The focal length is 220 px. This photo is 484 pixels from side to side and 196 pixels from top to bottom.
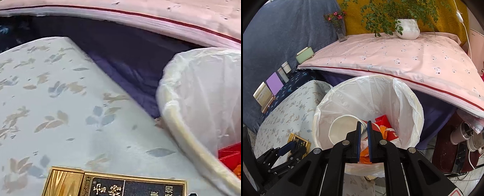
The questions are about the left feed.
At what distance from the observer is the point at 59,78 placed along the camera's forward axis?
25.5cm

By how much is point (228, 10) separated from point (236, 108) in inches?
8.76

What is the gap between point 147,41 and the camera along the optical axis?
51.8cm

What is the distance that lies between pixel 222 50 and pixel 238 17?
0.485 ft

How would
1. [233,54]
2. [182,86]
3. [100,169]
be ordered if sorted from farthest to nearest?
[233,54]
[182,86]
[100,169]

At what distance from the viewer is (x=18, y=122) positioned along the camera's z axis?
19.9 centimetres

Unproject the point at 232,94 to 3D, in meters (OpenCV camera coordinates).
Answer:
(0.171, -0.011, 0.306)

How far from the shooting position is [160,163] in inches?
5.77

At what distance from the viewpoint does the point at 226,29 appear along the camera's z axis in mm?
291

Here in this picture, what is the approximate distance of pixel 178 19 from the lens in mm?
327

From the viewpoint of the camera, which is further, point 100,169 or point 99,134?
point 99,134

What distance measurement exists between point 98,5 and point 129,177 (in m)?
0.359

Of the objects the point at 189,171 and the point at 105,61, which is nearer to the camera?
the point at 189,171

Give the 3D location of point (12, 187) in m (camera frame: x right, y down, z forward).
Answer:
(-0.084, 0.063, 0.141)

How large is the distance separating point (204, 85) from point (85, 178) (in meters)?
0.220

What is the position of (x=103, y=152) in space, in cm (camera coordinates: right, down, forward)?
(-1.3, 4.1, 16.0)

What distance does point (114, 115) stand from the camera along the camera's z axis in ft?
0.626

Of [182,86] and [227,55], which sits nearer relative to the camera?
[182,86]

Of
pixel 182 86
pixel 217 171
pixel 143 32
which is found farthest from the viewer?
pixel 143 32

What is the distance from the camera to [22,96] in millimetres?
233

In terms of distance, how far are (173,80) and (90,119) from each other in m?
0.091

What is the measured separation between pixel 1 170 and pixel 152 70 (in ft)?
1.608

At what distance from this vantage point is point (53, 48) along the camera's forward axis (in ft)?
1.098
